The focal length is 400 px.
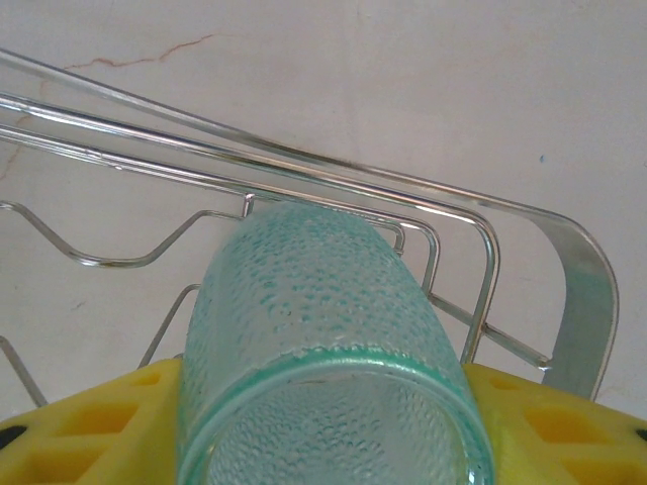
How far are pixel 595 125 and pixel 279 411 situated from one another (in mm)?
197

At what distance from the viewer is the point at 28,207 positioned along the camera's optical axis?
0.167 metres

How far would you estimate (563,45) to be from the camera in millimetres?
180

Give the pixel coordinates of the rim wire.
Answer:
[485, 254]

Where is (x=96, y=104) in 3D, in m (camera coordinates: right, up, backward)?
(-0.093, 0.057, -0.163)

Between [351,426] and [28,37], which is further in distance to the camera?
[28,37]

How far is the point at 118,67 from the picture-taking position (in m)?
0.161

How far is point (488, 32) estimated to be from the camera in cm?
17.6

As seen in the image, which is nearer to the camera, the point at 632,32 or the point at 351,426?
the point at 351,426

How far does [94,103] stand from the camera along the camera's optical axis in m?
0.163

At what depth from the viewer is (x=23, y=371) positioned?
7.10 inches

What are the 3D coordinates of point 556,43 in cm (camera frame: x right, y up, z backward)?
(10.7, 9.1, -18.0)

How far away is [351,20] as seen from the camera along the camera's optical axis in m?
0.168

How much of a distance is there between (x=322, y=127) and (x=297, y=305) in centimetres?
11.4

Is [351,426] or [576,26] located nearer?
[351,426]

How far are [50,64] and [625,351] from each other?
30.9 cm

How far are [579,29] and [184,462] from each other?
22.5 centimetres

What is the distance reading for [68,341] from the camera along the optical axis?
7.08 inches
